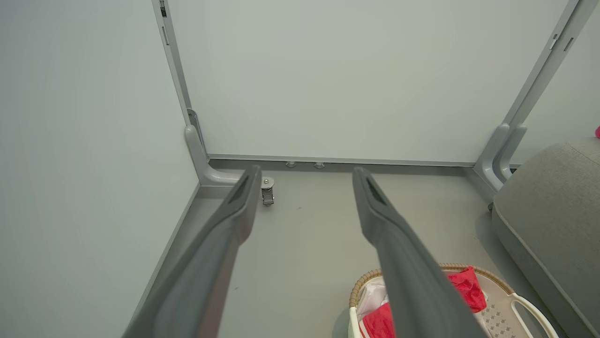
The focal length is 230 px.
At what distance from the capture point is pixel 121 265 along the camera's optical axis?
1.005 ft

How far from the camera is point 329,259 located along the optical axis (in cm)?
51.6

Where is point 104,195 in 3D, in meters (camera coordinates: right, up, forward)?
(-0.246, -0.043, 0.279)

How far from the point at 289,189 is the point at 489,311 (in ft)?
1.637

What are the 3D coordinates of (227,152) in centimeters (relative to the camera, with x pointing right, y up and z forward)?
(-21.5, 2.8, 67.9)

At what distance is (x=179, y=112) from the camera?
46.6 cm

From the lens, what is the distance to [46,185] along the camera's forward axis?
0.206 m

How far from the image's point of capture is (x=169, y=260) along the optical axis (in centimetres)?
47.9

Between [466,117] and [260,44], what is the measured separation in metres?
0.596

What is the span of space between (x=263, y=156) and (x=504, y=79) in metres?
0.691

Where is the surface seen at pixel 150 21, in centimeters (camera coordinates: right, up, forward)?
(-24.1, 22.5, 35.7)

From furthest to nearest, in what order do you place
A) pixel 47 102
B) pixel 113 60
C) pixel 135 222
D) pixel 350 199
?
pixel 350 199 → pixel 135 222 → pixel 113 60 → pixel 47 102

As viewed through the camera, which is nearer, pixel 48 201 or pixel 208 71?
pixel 48 201

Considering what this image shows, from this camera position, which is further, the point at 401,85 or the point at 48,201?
the point at 401,85

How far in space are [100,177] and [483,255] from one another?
2.537 feet

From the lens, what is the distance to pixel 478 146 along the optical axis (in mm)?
703

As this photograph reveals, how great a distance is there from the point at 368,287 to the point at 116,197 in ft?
1.281

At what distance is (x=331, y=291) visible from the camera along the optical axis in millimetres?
462

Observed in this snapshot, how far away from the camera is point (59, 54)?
21.3cm

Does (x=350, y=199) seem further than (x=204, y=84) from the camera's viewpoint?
Yes

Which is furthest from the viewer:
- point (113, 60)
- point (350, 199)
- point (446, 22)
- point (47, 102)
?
point (350, 199)

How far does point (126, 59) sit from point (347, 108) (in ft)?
1.569

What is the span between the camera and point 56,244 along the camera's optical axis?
215 mm
